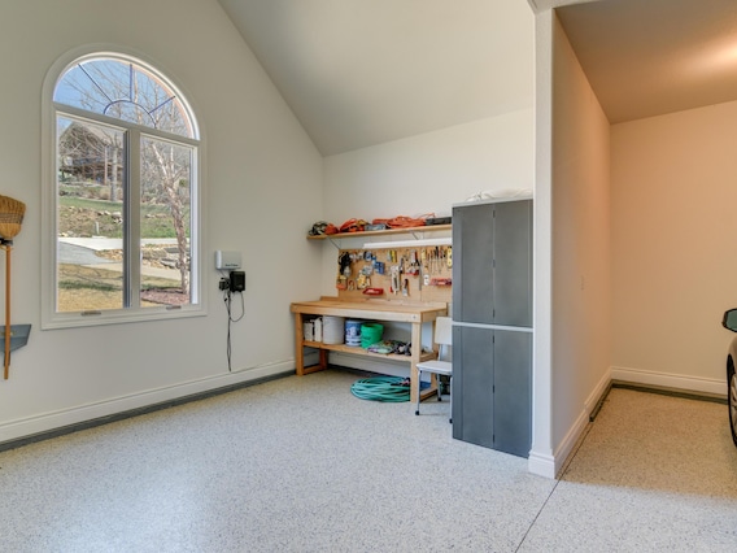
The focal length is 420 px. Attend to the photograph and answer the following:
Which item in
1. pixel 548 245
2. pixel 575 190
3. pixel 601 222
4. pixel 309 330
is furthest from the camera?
pixel 309 330

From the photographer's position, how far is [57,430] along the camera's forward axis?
10.3 ft

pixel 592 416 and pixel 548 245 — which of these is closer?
pixel 548 245

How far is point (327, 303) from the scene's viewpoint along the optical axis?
4937 mm

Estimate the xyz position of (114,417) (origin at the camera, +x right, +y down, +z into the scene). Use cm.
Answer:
(-208, 115, 346)

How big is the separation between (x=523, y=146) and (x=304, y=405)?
3212 millimetres

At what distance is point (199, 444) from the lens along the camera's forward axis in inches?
118

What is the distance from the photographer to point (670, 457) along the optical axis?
272 centimetres

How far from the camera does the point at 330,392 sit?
168 inches

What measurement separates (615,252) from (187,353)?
14.6 ft

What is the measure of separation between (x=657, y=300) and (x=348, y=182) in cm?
362

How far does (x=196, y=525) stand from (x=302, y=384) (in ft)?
8.29

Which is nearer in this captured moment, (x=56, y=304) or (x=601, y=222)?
(x=56, y=304)

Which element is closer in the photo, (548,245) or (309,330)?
(548,245)

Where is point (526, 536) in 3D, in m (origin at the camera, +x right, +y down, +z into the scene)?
(0.72, 1.20, 1.93)

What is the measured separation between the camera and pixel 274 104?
15.9ft

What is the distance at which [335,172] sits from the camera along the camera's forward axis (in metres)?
5.44

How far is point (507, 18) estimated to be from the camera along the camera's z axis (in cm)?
339

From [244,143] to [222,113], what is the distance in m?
0.36

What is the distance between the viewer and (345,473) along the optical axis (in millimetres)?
2557

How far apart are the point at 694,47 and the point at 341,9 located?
2803 mm

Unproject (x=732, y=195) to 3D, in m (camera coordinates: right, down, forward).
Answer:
(3.30, -0.73, 3.79)

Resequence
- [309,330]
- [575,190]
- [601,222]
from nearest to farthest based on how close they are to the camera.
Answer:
[575,190] < [601,222] < [309,330]
